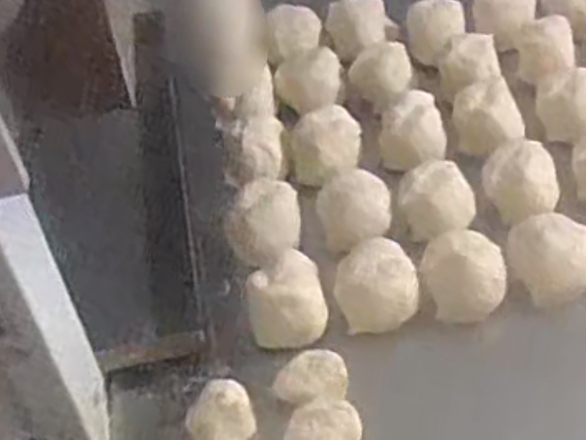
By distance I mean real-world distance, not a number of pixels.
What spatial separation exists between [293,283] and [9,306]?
0.595 feet

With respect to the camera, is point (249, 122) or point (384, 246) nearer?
point (384, 246)

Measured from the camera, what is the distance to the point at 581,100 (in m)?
0.632

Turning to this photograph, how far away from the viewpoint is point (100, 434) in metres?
0.500

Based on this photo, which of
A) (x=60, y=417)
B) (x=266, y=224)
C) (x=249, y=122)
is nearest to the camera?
(x=60, y=417)

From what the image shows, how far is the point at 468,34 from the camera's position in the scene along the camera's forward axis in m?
0.698

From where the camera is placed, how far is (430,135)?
2.098ft

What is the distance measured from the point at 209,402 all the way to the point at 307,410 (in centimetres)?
5.0

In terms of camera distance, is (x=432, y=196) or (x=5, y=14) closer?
(x=5, y=14)

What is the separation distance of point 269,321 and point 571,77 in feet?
0.927

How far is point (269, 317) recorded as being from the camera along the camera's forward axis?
21.68 inches

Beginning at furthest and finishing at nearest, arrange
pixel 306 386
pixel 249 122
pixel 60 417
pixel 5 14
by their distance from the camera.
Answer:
1. pixel 249 122
2. pixel 306 386
3. pixel 60 417
4. pixel 5 14

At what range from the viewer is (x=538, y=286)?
1.839 ft

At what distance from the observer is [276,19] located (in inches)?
29.69

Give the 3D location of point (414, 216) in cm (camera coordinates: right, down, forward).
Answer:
(7.6, -0.2, 60.2)

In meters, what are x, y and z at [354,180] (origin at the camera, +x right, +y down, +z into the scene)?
(0.038, -0.025, 0.604)

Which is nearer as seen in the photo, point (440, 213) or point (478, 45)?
point (440, 213)

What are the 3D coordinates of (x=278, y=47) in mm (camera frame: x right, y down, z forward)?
(-11, -132, 745)

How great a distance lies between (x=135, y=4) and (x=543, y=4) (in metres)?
0.364

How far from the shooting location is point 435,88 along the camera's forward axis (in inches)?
27.16

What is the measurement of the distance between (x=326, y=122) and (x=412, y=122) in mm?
57

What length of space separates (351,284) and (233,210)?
93mm

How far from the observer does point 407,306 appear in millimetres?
547
